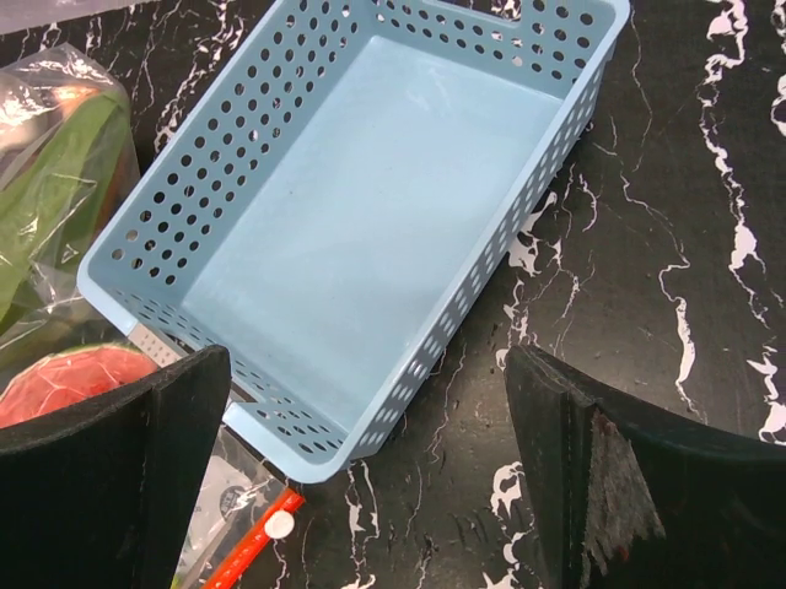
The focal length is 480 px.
For horizontal alignment with the stationary gripper, must the watermelon slice near 69,377 be moved to the left?
Nope.
If the robot picked up the basket near 326,217, would it need to carry it left or right to reach the watermelon slice near 69,377?
left
To get the basket near 326,217 to the watermelon slice near 69,377, which way does it have to go in the frame: down or up?
down
